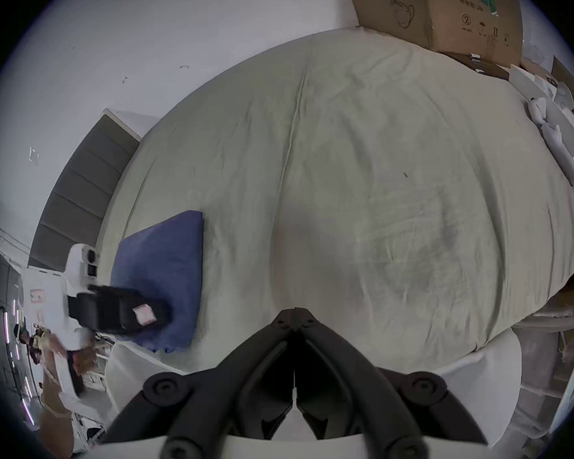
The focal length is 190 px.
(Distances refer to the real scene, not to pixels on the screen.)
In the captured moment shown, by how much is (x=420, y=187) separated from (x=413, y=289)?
98 millimetres

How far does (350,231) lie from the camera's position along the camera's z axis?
163mm

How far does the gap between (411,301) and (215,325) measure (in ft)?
0.64

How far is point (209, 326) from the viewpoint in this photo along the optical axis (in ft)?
0.60

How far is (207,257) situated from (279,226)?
3.97 inches

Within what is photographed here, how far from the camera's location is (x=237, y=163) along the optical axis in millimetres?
266

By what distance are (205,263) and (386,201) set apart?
0.21 m

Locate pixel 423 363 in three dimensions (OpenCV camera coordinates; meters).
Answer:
(0.107, 0.105, 0.095)

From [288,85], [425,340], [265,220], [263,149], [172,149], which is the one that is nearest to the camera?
[425,340]

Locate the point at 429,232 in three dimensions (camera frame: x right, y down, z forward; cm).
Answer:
(12.5, 0.2, 13.3)

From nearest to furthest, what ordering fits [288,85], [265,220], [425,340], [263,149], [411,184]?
1. [425,340]
2. [411,184]
3. [265,220]
4. [263,149]
5. [288,85]

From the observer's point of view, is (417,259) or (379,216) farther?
(379,216)

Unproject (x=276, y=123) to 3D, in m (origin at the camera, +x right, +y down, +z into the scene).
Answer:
(-0.018, -0.172, 0.273)

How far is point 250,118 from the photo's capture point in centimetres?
31.5

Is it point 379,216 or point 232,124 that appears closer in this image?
point 379,216

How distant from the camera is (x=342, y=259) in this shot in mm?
157

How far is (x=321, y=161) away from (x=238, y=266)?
151 mm

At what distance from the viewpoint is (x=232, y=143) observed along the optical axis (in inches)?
11.71

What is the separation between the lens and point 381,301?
0.13 meters

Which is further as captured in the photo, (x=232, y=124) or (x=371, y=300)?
(x=232, y=124)

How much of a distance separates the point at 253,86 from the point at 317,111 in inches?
11.44

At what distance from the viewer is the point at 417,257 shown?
0.13 m

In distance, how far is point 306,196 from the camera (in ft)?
0.64
